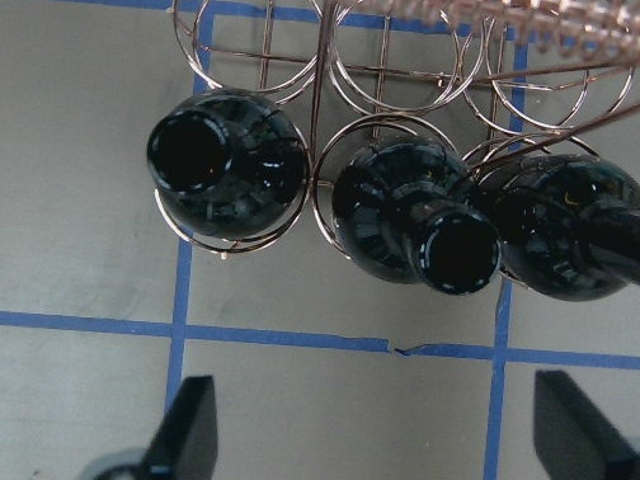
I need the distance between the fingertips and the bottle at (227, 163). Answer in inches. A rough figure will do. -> 3
